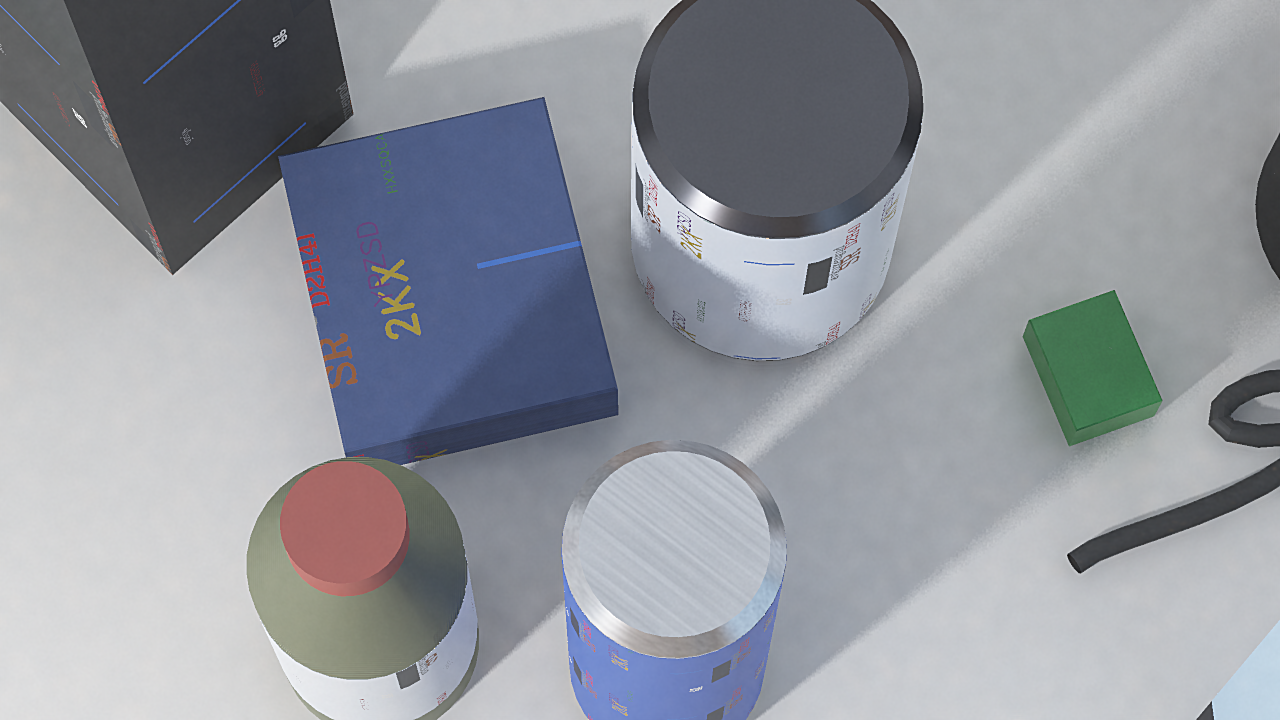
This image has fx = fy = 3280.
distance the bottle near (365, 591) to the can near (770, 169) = 14.8 centimetres
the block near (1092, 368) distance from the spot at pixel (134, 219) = 26.8 centimetres
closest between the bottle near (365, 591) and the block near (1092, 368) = The bottle
